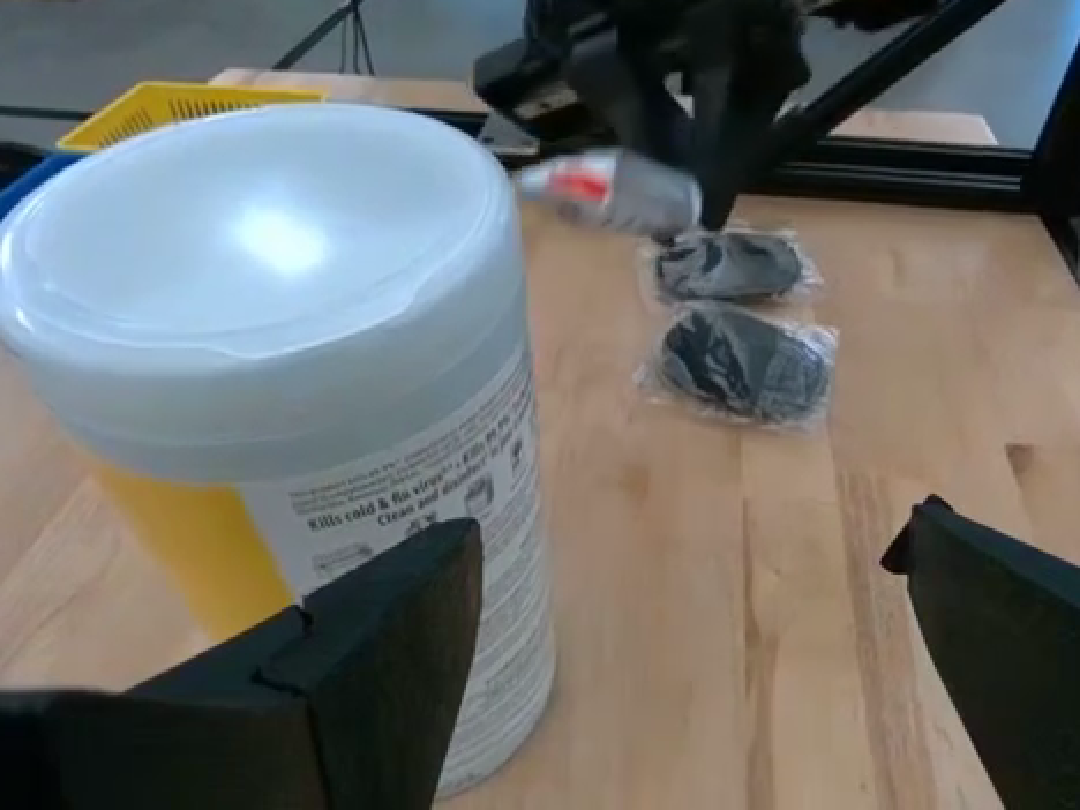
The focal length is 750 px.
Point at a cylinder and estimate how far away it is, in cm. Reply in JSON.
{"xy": [252, 280], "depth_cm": 14.1}
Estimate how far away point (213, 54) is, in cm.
287.6
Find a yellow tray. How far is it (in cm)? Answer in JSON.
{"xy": [160, 105], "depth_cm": 56.9}
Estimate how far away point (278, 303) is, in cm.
13.5
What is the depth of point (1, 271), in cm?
13.7
